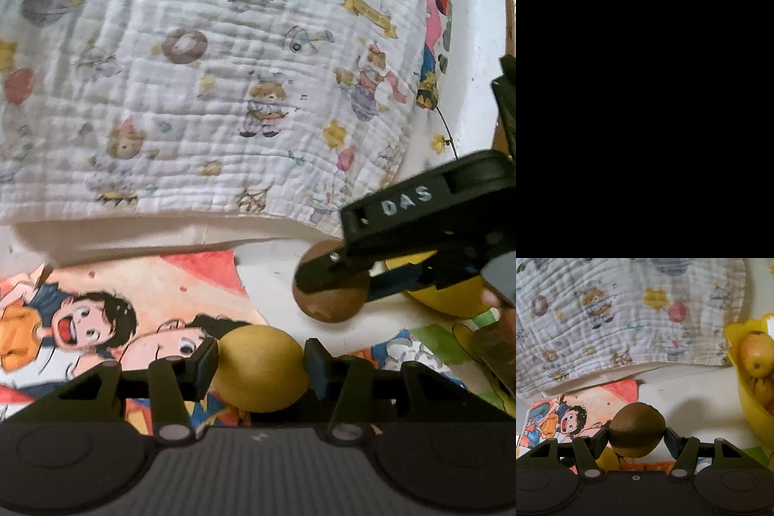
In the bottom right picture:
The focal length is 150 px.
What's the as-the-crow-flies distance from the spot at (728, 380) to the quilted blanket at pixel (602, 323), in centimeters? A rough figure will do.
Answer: 22 centimeters.
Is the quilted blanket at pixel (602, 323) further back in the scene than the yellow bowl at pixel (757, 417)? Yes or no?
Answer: Yes.
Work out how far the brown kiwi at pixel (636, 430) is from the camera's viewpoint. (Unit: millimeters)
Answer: 122 millimeters.
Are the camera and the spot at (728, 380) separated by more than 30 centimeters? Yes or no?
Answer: No.
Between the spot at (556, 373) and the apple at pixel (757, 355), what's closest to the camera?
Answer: The apple at pixel (757, 355).
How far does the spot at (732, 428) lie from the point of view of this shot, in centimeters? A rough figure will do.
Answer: 18 centimeters.
